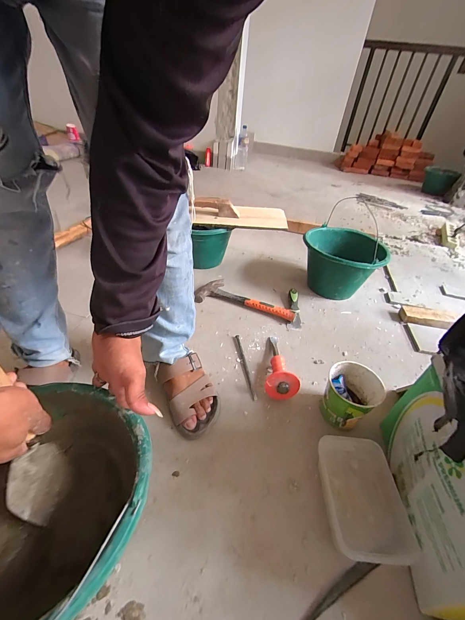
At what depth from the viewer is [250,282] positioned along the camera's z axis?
1001 millimetres

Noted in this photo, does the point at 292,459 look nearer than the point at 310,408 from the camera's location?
Yes

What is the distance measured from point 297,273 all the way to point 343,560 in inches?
33.87

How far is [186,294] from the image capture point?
1.735ft

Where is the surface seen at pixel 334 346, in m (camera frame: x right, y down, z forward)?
(0.295, 0.105, 0.782)

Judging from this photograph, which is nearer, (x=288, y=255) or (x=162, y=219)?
(x=162, y=219)

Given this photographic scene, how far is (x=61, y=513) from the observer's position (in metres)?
0.380

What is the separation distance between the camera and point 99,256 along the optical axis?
31.0cm

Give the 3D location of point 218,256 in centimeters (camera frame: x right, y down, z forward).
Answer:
(-5.3, -20.1, 102.2)

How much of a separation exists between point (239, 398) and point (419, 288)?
917mm

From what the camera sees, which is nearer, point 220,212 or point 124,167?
point 124,167

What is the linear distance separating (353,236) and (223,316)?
0.574 m

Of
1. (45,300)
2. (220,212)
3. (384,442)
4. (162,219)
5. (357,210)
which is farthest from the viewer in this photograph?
(357,210)

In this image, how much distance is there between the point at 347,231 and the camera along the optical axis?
103.1 cm

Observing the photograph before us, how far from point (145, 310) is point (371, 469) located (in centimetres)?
47.1

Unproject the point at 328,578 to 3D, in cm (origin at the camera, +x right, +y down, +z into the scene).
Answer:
(14.3, 40.2, 40.6)

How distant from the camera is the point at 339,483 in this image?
46.0 cm

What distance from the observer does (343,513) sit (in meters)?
0.424

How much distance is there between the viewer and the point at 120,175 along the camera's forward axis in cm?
26.9

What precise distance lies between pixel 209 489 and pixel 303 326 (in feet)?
1.719

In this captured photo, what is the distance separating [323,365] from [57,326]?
0.641 metres

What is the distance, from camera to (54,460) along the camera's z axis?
403 mm

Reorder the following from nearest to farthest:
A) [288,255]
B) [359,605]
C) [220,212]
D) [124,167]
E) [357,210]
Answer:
1. [124,167]
2. [359,605]
3. [220,212]
4. [288,255]
5. [357,210]
